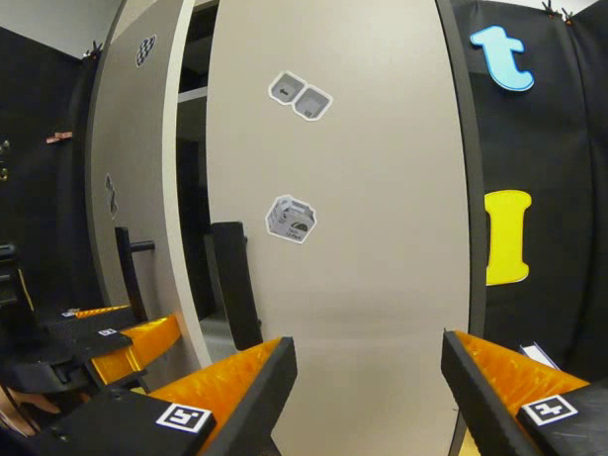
Q: closer to camera: pixel column 269, row 243 or pixel column 602, row 319?
A: Pixel column 269, row 243
Q: Depth reading at pixel column 531, row 41? (in cm)
A: Approx. 69 cm
Q: Guess how far pixel column 569, row 128 is from the lens. (in cm)
A: Approx. 70 cm
Q: Pixel column 428, row 39 — depth? (in cm)
A: Approx. 24 cm
Q: Checking: how far is pixel column 441, row 292 from my camera right now? (in cm)
A: Approx. 26 cm
Q: Find the distance between pixel column 423, row 64 and the camera. (in cm)
A: Approx. 24 cm
